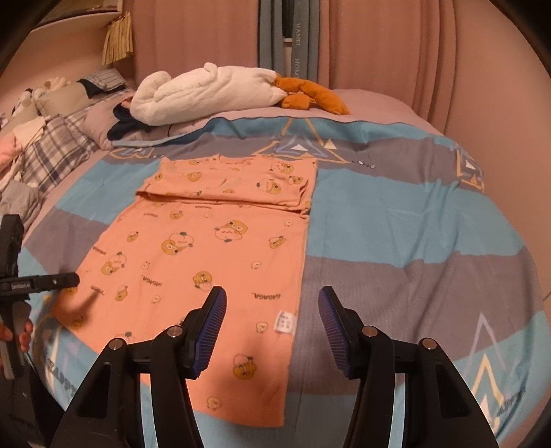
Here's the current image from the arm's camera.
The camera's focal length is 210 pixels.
[INFO] greater camera distance (the orange soft toy, the white plush blanket): the orange soft toy
[INFO] Euclidean the orange soft toy at x=309, y=97–the orange shirt at x=238, y=182: 20 in
[INFO] depth at the white label: 8 in
[INFO] est. distance the white plush blanket at x=206, y=92 to the white label at x=285, y=322: 26 in
